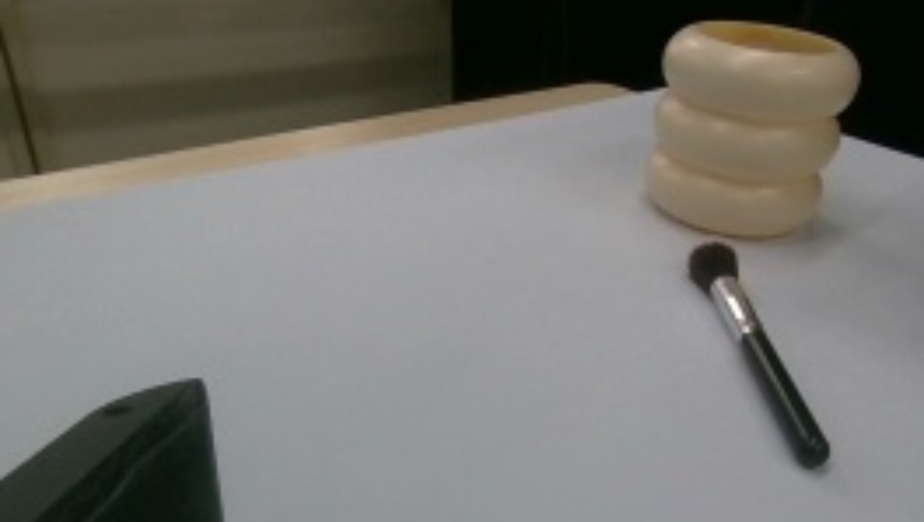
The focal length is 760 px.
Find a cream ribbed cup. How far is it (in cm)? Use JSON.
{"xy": [761, 78], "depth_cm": 37.4}
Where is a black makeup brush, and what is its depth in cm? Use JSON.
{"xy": [712, 261], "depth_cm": 36.6}
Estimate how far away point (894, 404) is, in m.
0.30
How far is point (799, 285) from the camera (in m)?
0.38
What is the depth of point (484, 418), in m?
0.27
